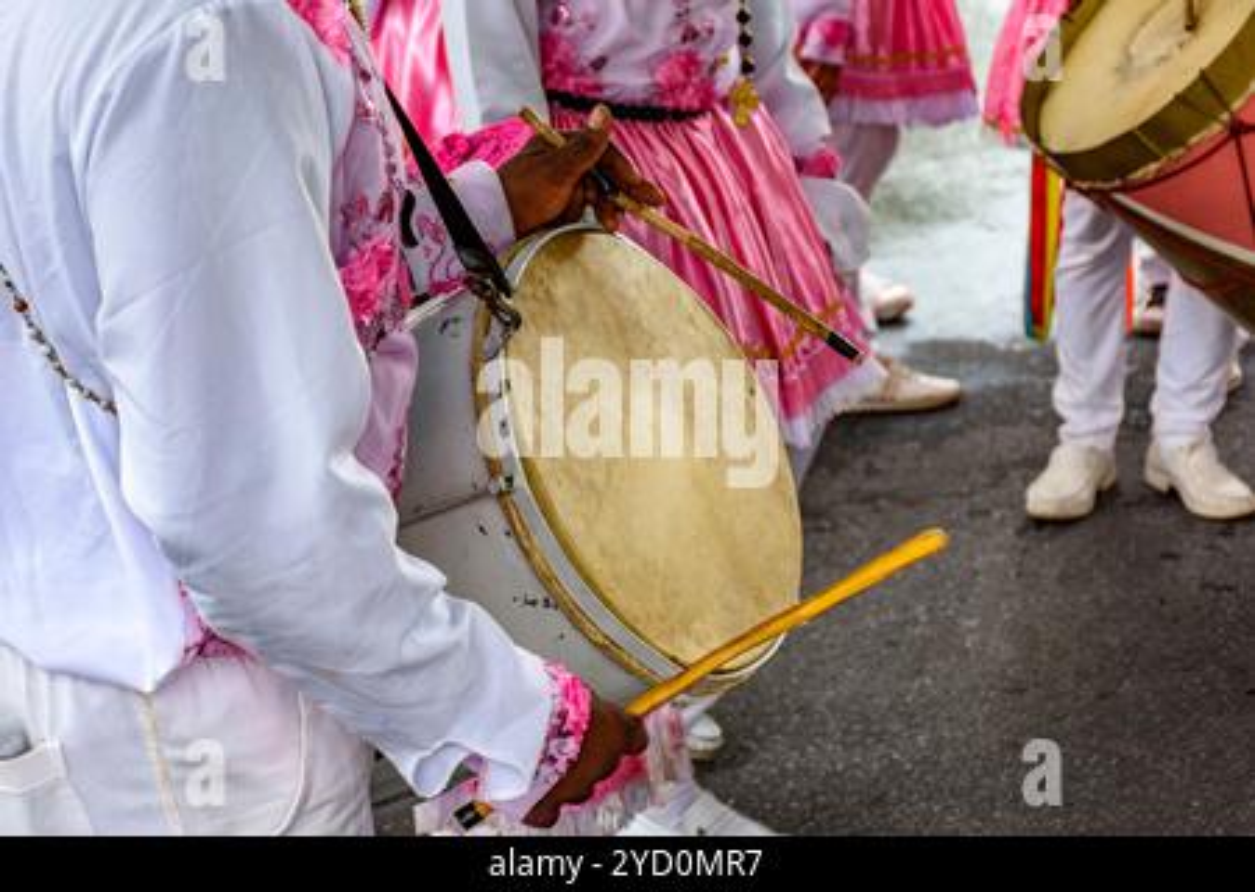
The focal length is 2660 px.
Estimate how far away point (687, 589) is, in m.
1.861
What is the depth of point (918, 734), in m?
2.890
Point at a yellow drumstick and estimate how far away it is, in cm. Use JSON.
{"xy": [768, 636], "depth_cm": 182.0}
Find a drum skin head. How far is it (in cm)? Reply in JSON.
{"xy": [648, 500], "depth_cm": 185.0}
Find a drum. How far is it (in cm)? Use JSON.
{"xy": [603, 466], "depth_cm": 181.6}
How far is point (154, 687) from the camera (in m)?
1.611
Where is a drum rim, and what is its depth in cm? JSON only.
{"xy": [539, 525], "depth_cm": 174.4}
